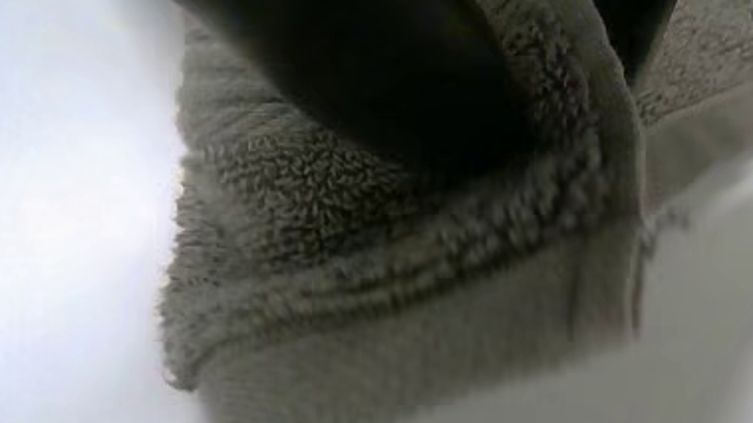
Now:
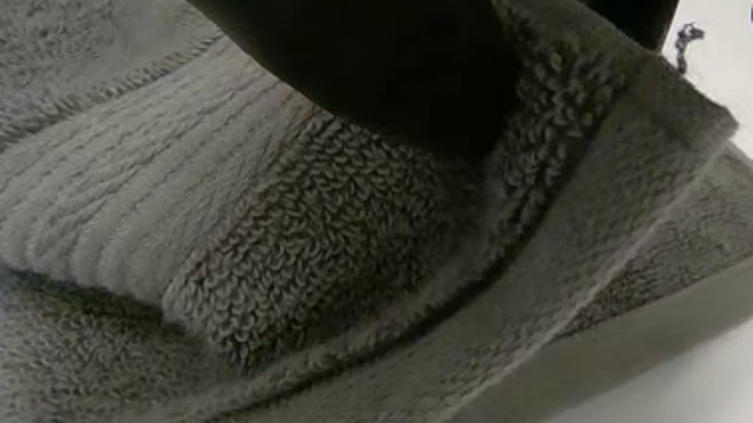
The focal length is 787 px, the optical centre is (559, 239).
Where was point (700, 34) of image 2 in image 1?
out of view
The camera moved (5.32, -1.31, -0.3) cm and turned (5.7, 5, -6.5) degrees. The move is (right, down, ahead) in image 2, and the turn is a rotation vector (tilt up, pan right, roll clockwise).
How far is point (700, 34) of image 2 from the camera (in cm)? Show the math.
Match in image 1: out of view, so can't triangulate
Estimated depth ≈ 40.7 cm
